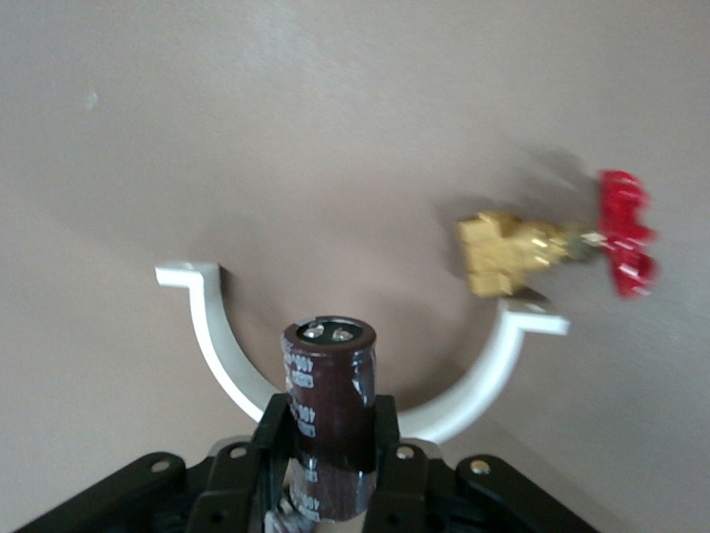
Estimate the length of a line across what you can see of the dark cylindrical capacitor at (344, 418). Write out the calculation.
Real span: about 2.6 cm
Edges: (294, 418), (373, 418)
Span in the image = 373 - 294 = 79 px
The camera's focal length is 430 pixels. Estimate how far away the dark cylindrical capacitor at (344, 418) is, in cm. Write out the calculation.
Distance from the camera = focal length * real span / span in the image = 430 * 2.6 / 79 = 14.2 cm
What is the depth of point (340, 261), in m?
0.222
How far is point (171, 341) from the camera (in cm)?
25.2
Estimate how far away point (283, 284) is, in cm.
23.1
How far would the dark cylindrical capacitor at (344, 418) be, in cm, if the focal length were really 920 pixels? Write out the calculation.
Distance from the camera = focal length * real span / span in the image = 920 * 2.6 / 79 = 30.3 cm
